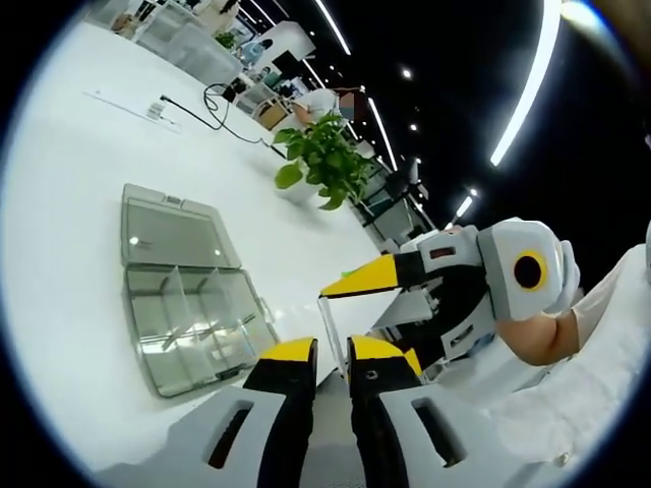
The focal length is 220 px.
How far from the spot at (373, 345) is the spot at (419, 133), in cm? Best guess: 508.9cm.
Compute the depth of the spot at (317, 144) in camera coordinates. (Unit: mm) Its depth is about 620mm.
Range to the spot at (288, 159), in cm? 63.5cm or so.
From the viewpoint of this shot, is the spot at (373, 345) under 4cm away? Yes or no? No
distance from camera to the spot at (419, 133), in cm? Its depth is about 406.1cm.
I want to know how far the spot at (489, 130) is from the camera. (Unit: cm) It's roughly 228.0cm from the lens.
